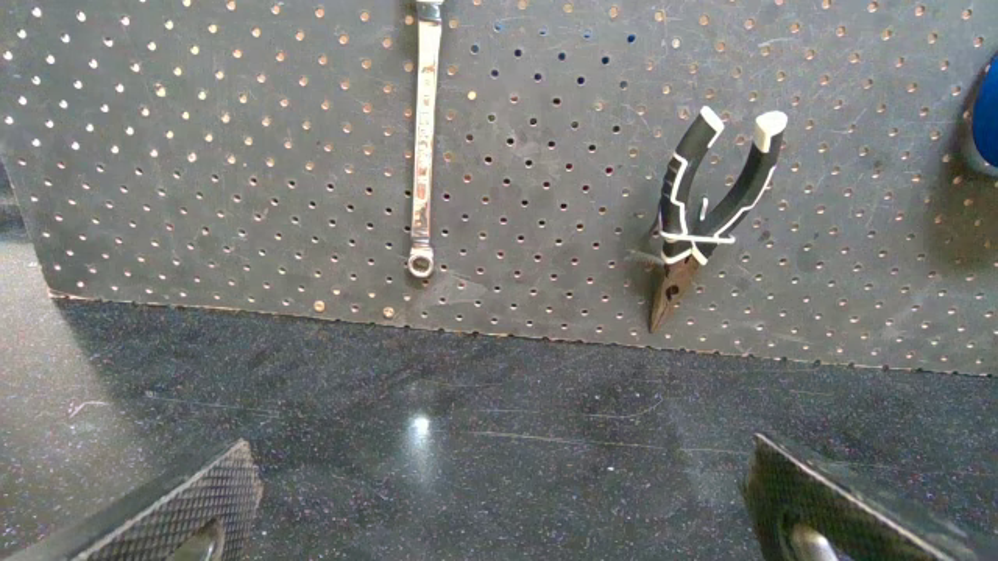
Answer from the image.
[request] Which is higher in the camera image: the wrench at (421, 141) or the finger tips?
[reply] The wrench at (421, 141)
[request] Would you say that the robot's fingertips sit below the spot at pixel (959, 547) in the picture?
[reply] No
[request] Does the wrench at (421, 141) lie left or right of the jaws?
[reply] Left
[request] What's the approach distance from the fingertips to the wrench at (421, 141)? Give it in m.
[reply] 0.249 metres
